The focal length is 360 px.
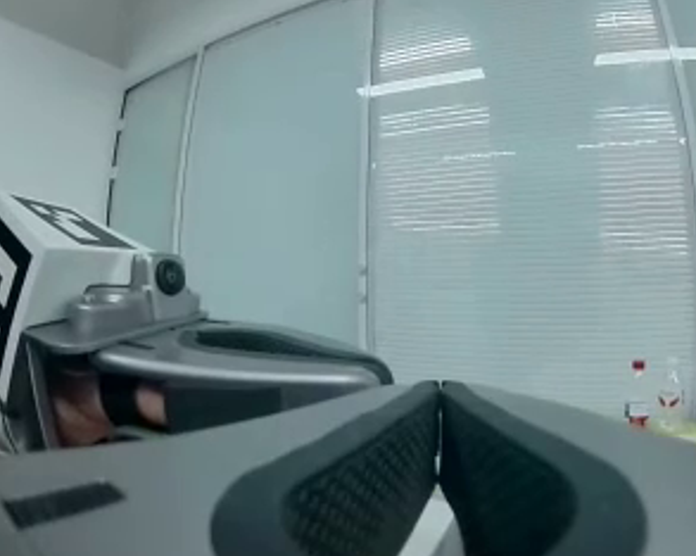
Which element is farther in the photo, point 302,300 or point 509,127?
point 302,300

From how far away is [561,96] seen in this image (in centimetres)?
89.6

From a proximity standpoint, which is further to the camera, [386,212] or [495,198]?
[386,212]

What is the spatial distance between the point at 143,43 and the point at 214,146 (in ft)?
4.44

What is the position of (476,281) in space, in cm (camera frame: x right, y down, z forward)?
(40.3, 2.0, 109.5)

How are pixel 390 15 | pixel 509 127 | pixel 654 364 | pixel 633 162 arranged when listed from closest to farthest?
pixel 654 364, pixel 633 162, pixel 509 127, pixel 390 15

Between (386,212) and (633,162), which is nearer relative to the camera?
(633,162)

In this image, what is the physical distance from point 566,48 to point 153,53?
8.156 feet

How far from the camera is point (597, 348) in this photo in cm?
91.5

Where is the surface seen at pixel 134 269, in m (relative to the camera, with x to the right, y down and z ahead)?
(-0.104, -0.001, 0.171)

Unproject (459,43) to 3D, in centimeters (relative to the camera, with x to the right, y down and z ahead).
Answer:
(37.0, -83.2, 105.8)

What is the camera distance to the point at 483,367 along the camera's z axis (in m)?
1.10

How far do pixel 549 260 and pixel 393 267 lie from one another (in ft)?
1.73

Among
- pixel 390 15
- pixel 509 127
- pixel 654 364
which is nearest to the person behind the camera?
pixel 654 364

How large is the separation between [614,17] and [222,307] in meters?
1.96

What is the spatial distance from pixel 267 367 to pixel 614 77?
1.26m

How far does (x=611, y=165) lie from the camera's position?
0.84 m

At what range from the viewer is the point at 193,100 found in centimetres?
179.6

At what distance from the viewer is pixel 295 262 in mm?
1443

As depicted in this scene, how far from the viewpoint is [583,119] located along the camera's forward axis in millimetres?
871

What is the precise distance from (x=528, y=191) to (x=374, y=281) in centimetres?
61.4

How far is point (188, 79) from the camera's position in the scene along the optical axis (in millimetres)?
1842

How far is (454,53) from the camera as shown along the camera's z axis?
3.507ft
